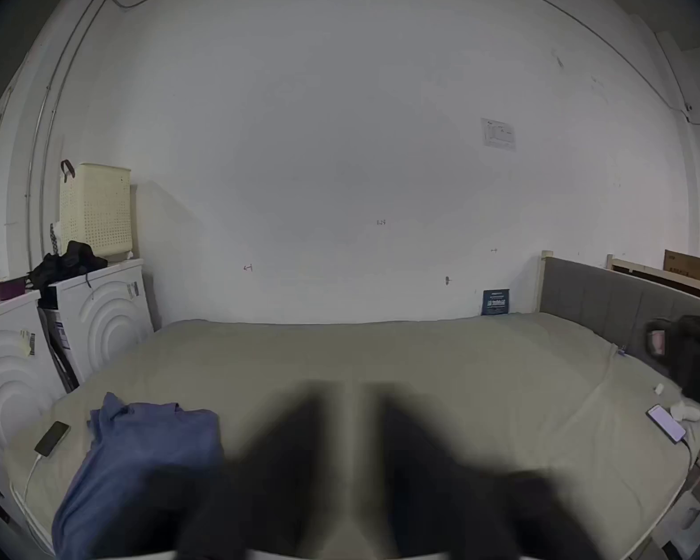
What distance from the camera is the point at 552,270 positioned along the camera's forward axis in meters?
1.067

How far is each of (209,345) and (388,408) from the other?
2.426 ft

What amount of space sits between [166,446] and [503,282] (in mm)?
1558

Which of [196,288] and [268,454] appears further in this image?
[196,288]

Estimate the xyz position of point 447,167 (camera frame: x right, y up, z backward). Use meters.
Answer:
(0.478, 0.554, -1.102)

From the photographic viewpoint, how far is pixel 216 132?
1.022m

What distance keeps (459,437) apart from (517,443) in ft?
0.456

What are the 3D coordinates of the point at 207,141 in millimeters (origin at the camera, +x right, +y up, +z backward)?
(-727, 706, -1029)

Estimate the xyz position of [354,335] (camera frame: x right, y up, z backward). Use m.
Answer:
(0.018, -0.234, -1.050)

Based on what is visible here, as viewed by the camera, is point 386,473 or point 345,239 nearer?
point 386,473

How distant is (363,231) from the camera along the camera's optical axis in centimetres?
115.5

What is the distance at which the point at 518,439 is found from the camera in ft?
1.316

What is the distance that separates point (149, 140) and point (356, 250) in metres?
1.364

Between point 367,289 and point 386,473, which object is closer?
point 386,473

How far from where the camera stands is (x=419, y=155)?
108.7cm

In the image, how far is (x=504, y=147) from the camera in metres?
1.080

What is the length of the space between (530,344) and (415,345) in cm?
47.7

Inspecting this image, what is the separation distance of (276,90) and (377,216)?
0.831 metres

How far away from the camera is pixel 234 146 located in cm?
104.4

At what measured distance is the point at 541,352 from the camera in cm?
73.8

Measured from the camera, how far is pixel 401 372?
0.739 meters
